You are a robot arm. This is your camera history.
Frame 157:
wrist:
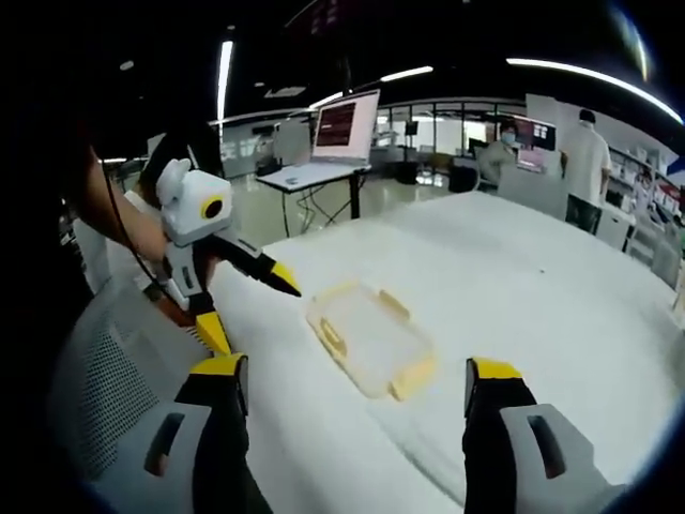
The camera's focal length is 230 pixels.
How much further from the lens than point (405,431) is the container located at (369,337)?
About 112 mm

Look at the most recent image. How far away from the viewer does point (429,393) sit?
About 202 mm

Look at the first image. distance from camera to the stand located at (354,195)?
About 858 mm

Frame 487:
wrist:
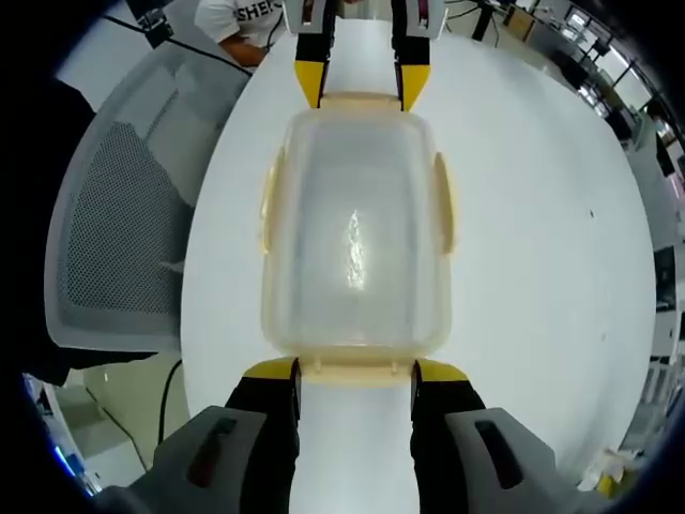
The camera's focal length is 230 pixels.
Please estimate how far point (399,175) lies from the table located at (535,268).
About 189 mm

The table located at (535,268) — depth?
About 198 mm

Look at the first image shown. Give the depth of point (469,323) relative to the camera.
About 282 mm

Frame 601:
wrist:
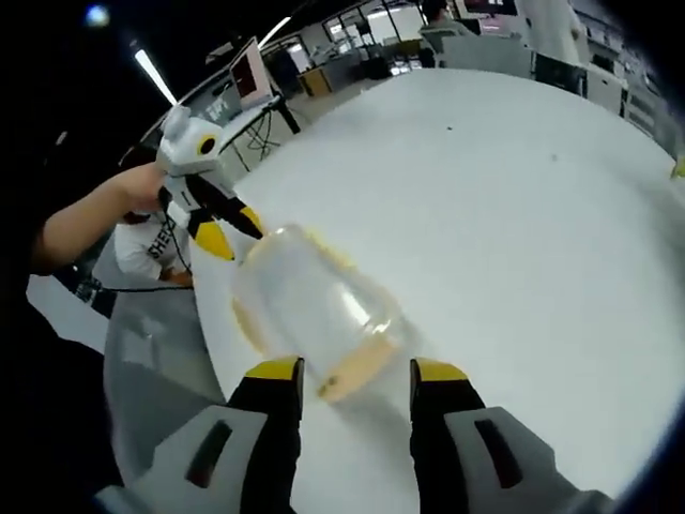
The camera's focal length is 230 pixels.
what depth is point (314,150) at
About 519 mm

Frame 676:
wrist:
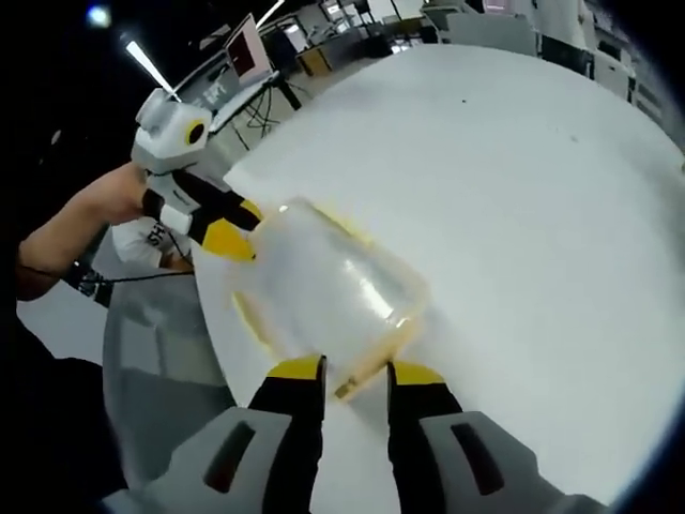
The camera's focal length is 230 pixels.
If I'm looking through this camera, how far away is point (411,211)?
About 241 mm

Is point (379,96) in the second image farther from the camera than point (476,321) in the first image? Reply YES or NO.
NO

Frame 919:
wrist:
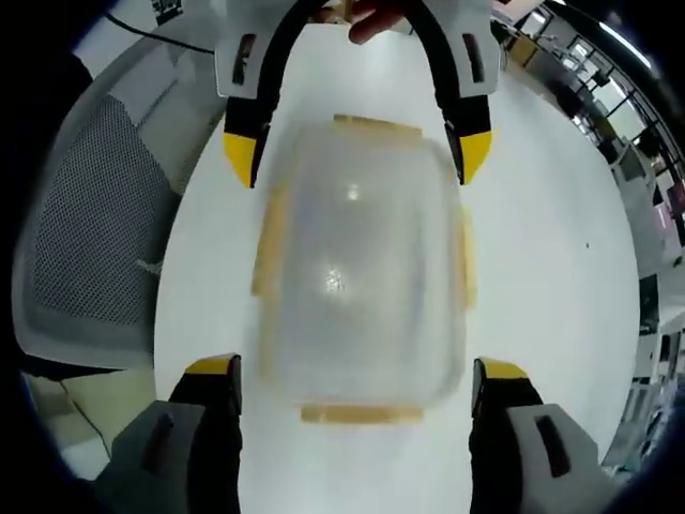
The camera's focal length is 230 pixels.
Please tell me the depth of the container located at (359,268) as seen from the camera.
About 182 mm

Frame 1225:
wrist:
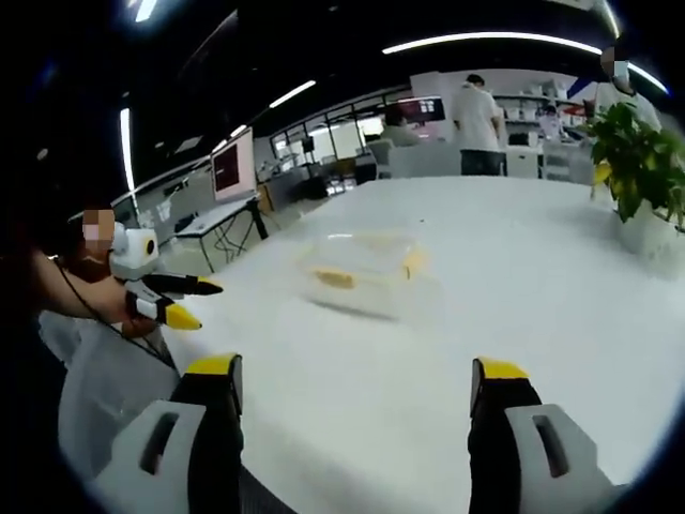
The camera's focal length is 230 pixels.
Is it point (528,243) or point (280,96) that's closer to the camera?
Point (528,243)

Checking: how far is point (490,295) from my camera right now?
About 274 mm

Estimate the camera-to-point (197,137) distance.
About 4156 mm

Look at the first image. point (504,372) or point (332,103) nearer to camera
Point (504,372)

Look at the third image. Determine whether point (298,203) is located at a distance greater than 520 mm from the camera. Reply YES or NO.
NO

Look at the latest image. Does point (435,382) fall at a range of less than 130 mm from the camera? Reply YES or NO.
NO

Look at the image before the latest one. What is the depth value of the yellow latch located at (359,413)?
About 154 mm

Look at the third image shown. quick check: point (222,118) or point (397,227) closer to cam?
Point (397,227)

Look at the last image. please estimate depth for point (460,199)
About 648 mm

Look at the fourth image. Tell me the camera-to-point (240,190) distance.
About 461 mm

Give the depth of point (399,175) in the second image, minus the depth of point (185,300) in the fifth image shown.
47 mm

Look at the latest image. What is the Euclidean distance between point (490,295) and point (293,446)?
About 306 mm

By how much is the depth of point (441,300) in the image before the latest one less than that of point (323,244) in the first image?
346 mm

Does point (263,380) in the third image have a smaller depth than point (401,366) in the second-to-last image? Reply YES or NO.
YES

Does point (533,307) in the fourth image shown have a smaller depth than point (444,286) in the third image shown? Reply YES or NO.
YES

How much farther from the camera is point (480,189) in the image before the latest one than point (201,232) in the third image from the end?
53 mm

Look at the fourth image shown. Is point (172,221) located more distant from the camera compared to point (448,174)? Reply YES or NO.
NO

